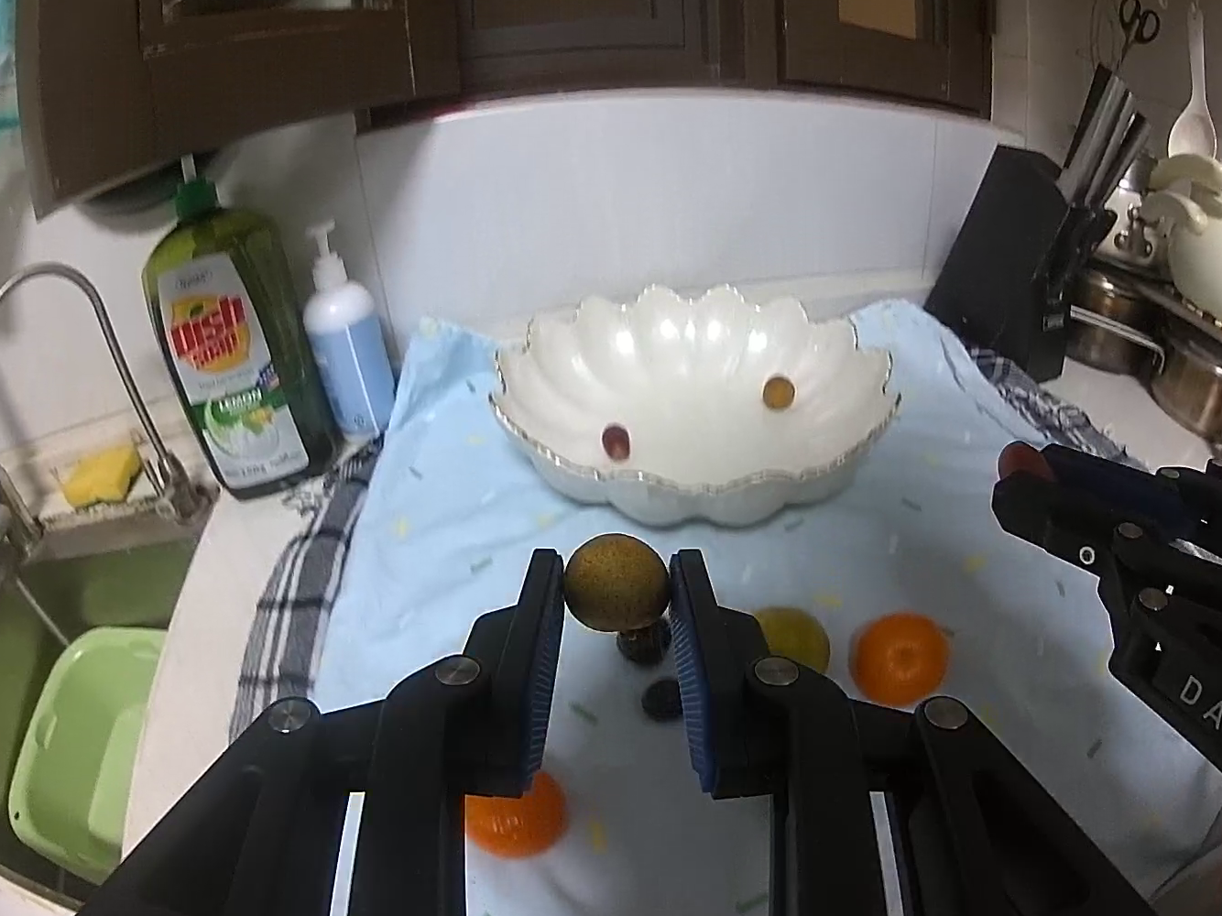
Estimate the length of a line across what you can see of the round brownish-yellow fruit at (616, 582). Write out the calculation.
True span: about 2.1 cm
Opposite edges: (616, 533), (616, 631)
Span in pixels = 631 - 533 = 98 px
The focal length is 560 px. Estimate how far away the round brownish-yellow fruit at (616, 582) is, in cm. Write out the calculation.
Depth = focal length * true span / span in pixels = 560 * 2.1 / 98 = 12.0 cm
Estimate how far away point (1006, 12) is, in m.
0.46
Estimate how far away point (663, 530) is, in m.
0.34
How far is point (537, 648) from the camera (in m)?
0.08
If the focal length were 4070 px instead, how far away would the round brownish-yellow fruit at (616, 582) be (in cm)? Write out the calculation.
Depth = focal length * true span / span in pixels = 4070 * 2.1 / 98 = 87.2 cm
